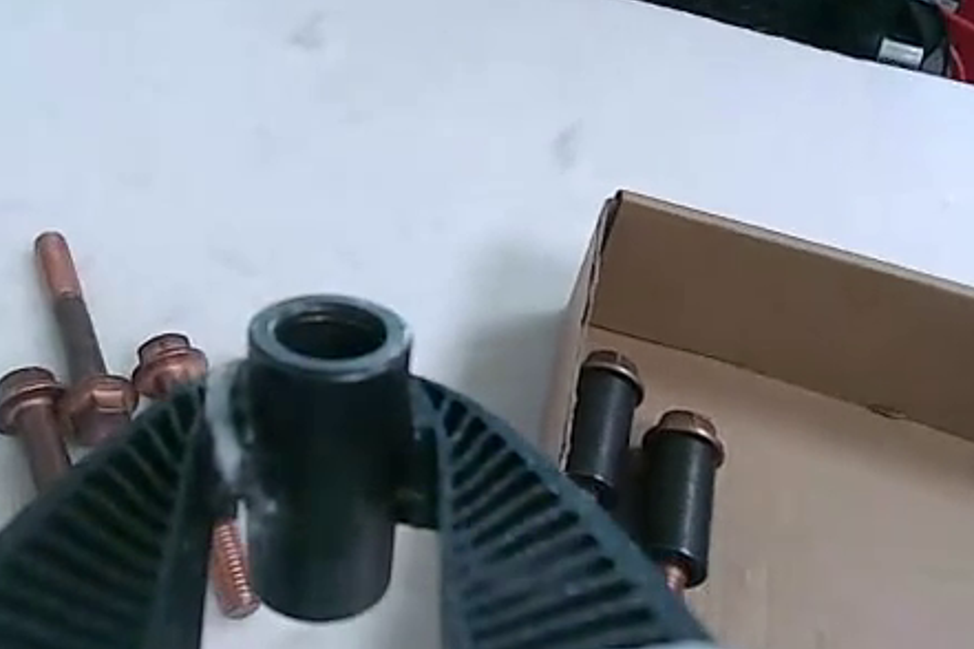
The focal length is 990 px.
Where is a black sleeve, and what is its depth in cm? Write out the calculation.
Location: (327, 475)
Opposite edges: (307, 621), (325, 297)
Span in pixels = sqrt((325 - 307)^2 + (621 - 297)^2) = 324 px
Physical span ≈ 4.0 cm
Depth = focal length * physical span / span in pixels = 990 * 4.0 / 324 = 12.2 cm
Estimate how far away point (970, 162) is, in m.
0.428
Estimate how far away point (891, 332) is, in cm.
27.6
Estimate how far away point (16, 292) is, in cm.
30.1
